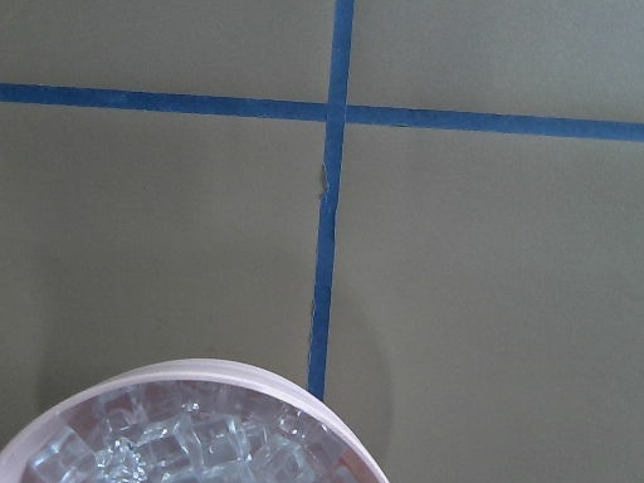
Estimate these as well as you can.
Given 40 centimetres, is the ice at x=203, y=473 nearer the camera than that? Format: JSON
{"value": true}
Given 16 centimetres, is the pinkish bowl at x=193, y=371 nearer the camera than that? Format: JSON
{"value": false}
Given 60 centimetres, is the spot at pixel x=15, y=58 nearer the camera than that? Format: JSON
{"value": true}
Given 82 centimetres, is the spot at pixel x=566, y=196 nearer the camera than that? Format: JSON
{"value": true}
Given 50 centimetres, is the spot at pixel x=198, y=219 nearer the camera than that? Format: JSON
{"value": true}
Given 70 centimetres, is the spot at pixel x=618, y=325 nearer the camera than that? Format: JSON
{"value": true}
